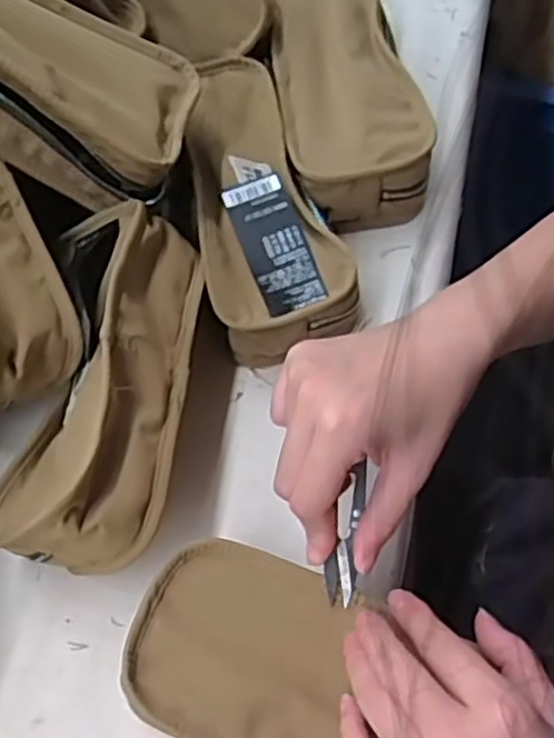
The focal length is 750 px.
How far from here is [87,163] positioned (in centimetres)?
40.5

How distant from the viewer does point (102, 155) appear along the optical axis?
400mm

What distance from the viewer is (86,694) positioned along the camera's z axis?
0.367 meters

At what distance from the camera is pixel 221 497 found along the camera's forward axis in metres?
0.418

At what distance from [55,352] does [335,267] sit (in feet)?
0.525

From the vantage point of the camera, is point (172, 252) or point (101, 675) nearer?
point (101, 675)

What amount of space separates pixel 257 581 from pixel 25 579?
0.451 ft

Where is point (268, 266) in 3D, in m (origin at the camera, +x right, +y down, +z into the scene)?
(-0.004, -0.054, 0.429)

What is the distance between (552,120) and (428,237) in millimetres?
571

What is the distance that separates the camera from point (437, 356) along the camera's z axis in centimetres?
33.4

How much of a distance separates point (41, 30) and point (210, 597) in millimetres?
300

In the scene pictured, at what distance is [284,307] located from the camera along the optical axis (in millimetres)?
421

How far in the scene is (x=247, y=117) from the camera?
48.2 centimetres

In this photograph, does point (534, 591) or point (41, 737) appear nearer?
point (41, 737)

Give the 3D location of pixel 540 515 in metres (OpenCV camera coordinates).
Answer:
(0.203, 0.116, 0.567)

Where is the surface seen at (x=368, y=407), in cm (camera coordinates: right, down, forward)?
(3.9, 1.8, 31.4)

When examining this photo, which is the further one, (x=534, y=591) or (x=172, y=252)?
(x=534, y=591)

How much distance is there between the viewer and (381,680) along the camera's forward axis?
0.947 ft

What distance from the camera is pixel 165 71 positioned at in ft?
1.419

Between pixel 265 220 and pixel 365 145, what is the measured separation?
0.079 metres

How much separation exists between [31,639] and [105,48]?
317mm
